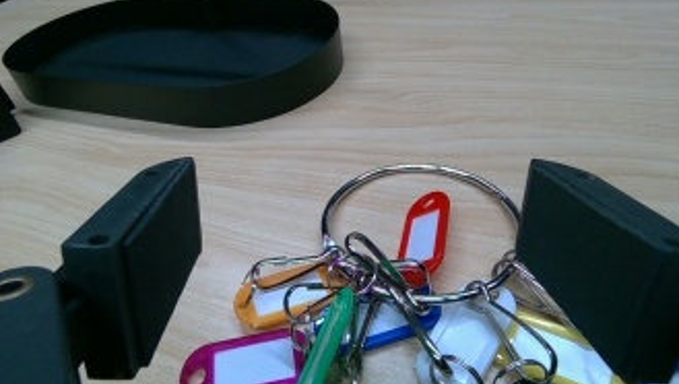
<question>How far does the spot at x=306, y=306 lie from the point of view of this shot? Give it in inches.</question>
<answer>6.8 in</answer>
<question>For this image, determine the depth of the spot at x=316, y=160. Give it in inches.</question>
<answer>9.6 in</answer>
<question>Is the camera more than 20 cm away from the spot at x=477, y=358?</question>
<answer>no</answer>
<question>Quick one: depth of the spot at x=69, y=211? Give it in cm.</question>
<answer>23.5 cm</answer>
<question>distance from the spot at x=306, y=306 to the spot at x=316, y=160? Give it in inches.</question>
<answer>3.7 in</answer>
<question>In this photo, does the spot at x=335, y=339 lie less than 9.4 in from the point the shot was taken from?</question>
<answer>yes</answer>
